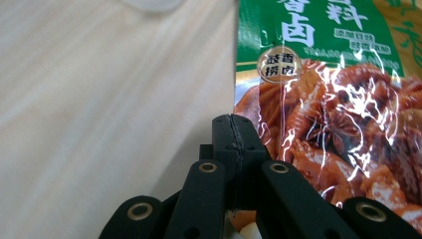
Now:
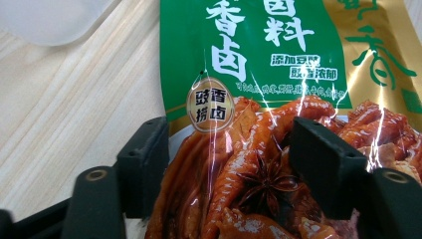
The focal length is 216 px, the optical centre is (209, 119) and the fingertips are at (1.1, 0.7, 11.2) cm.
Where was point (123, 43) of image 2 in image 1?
[209, 16]
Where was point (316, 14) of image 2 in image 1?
[367, 6]
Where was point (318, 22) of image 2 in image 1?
[370, 12]
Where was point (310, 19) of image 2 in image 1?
[363, 9]
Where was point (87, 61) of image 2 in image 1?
[179, 28]
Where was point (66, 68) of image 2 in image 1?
[162, 32]
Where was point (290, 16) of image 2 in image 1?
[346, 4]
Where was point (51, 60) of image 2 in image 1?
[147, 24]
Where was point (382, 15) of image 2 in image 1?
[420, 15]
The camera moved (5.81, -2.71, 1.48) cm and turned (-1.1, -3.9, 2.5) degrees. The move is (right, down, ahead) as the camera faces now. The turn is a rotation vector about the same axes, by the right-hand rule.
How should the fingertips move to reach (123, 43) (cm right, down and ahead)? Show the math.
In image 1: (209, 16)
Lens distortion: small
With the camera's turn undone = (209, 16) rotated by (1.1, 3.9, -2.5) degrees = (219, 10)
Parallax in x = 219 - 123 = 96 px
Pixels from centre = 219 - 209 = 10 px
Depth = (focal length · move right - pixels from centre · move ahead) / parallax = (216 · 5.81 - 10 · 1.48) / 96 = (1254.96 - 14.8) / 96 = 1240.16 / 96 = 12.9 cm
Right of the camera = (x - centre x) · depth / focal length = (123 - 209) · 12.9 / 216 = -5.1 cm
Down from the camera = (y - centre y) · depth / focal length = (43 - 119) · 12.9 / 216 = -4.5 cm
From the fingertips = (right, down, depth) - fingertips = (-5.1, -4.5, 12.9) - (1.1, 0.7, 11.2) = (-6.2, -5.2, 1.7) cm
Between the fingers? no
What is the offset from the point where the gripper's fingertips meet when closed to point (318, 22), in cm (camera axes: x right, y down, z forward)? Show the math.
In image 1: (370, 12)
Lens distortion: small
With the camera's turn undone = (370, 12) rotated by (1.1, 3.9, -2.5) degrees = (391, -7)
Parallax in x = 391 - 318 = 73 px
Pixels from centre = 391 - 209 = 182 px
Depth = (focal length · move right - pixels from centre · move ahead) / parallax = (216 · 5.81 - 182 · 1.48) / 73 = (1254.96 - 269.36) / 73 = 985.6 / 73 = 13.5 cm
Right of the camera = (x - centre x) · depth / focal length = (318 - 209) · 13.5 / 216 = 6.8 cm
Down from the camera = (y - centre y) · depth / focal length = (22 - 119) · 13.5 / 216 = -6.1 cm
From the fingertips = (right, down, depth) - fingertips = (6.8, -6.1, 13.5) - (1.1, 0.7, 11.2) = (5.7, -6.8, 2.3) cm
Between the fingers? no
